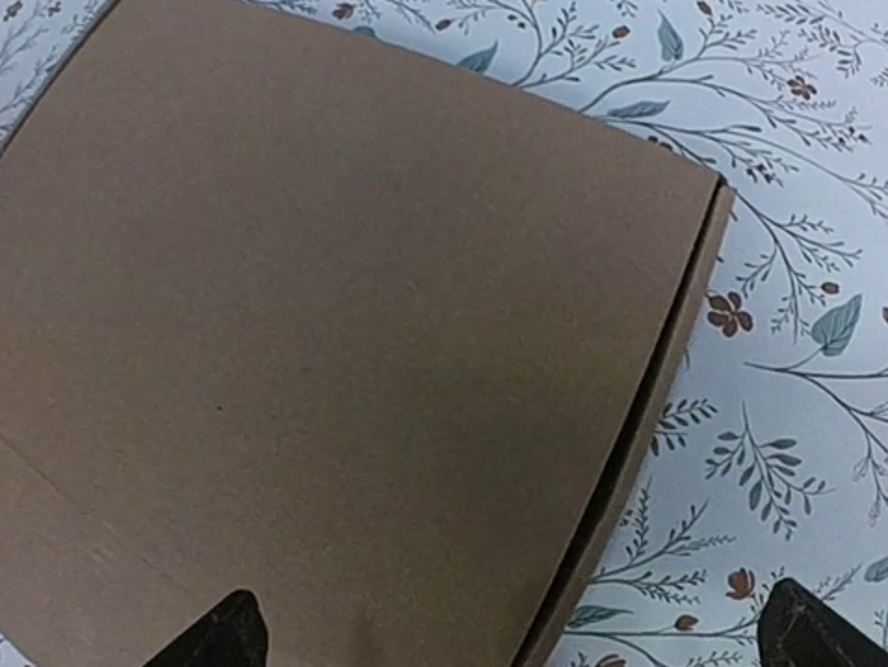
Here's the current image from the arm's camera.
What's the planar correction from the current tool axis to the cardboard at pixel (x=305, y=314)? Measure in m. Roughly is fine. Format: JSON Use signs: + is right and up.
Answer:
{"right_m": -0.06, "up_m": 0.01}
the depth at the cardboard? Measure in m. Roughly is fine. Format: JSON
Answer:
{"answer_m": 0.17}
